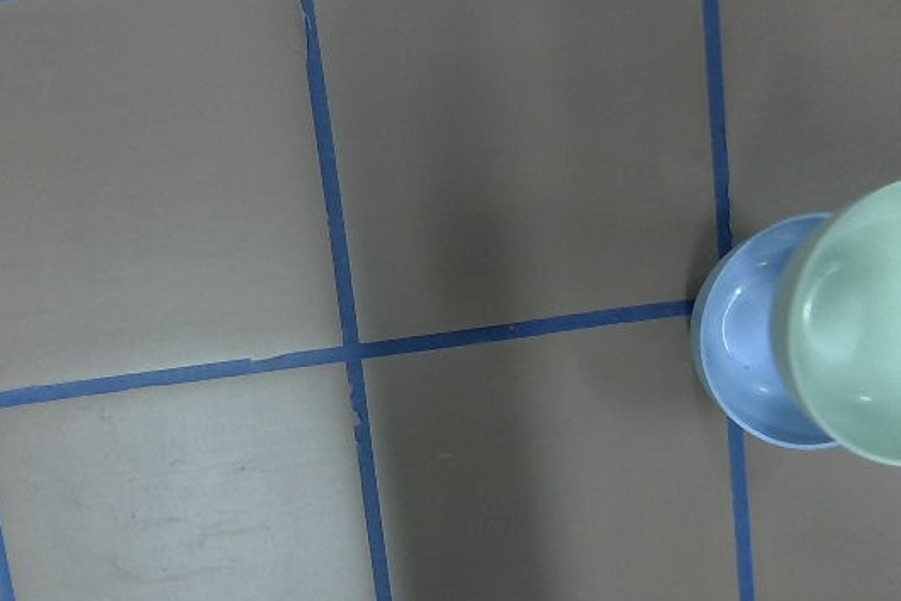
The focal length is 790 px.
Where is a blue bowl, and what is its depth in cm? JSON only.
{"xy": [733, 308], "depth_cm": 48.1}
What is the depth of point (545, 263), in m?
0.493
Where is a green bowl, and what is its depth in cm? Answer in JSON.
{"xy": [839, 296], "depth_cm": 46.5}
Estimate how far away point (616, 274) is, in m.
0.496
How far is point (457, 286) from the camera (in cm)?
49.2
